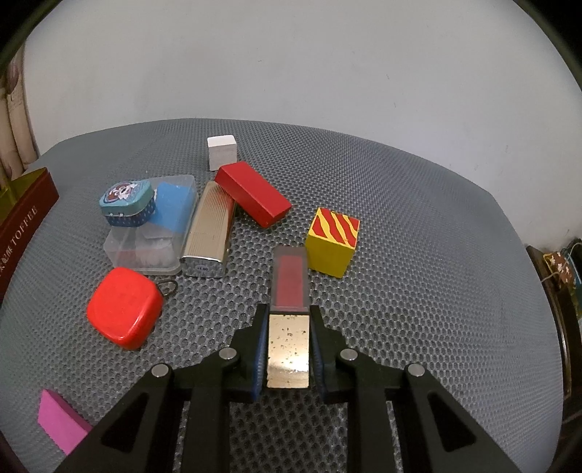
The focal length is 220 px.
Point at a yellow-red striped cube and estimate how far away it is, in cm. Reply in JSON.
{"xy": [333, 242], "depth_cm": 14.0}
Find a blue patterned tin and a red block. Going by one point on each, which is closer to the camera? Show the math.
Blue patterned tin: at (127, 204), depth ≈ 11.6 cm
Red block: at (253, 198), depth ≈ 16.4 cm
Depths: 11.6 < 16.4
Answer: blue patterned tin
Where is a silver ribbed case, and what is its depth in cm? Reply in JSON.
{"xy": [209, 233], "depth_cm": 14.8}
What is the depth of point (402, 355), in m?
0.126
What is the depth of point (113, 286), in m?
0.109
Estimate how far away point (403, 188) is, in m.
0.262
